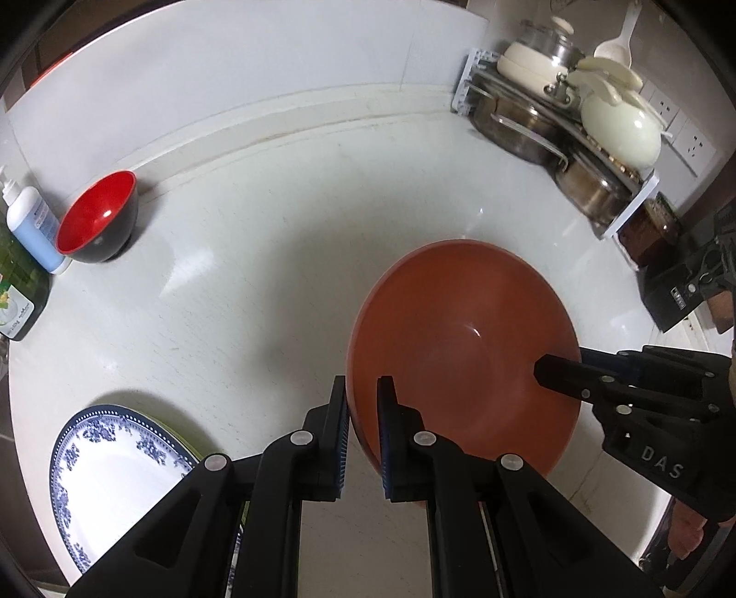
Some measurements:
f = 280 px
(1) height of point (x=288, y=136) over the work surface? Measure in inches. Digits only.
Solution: 0.0
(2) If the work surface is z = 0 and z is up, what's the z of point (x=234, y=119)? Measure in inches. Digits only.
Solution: 1.8
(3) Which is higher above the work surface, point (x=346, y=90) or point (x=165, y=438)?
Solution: point (x=346, y=90)
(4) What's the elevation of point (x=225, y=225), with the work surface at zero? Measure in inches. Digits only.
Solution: 0.0
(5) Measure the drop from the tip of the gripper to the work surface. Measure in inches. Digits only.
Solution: 2.6
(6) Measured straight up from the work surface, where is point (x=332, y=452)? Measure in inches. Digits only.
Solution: 4.5
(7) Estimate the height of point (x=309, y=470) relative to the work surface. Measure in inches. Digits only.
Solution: 4.5
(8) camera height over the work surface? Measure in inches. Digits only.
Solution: 7.8
